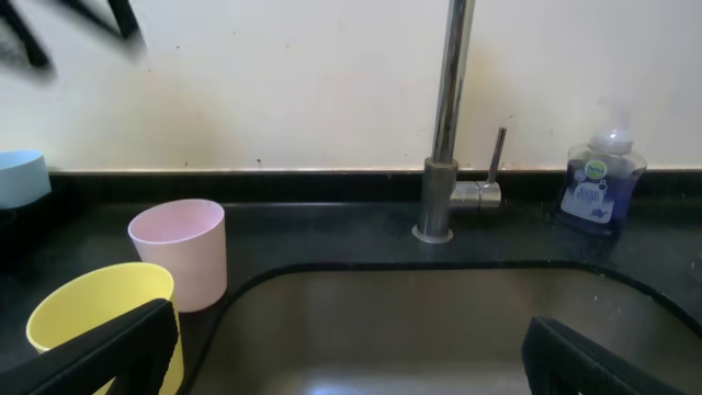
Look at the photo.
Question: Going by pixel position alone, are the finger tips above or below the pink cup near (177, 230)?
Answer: below

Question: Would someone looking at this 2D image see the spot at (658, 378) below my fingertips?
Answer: yes

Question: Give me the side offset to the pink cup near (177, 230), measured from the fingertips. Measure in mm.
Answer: left 162 millimeters

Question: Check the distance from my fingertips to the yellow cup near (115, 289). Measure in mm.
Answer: 226 millimeters

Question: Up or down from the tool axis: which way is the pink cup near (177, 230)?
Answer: down

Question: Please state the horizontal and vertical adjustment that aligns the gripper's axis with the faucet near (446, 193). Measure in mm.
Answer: right 103 millimeters, then down 107 millimeters

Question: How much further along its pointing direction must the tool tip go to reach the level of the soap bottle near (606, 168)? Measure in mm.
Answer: 324 millimeters

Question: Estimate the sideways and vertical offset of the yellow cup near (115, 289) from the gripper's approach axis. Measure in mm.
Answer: left 167 millimeters, then down 96 millimeters

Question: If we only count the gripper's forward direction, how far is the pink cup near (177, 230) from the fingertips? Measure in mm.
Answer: 203 millimeters

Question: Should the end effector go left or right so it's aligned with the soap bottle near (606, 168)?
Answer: right

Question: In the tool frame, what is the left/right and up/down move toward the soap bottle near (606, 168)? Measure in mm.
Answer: right 295 millimeters, then down 89 millimeters

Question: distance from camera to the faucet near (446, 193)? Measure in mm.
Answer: 402 millimeters

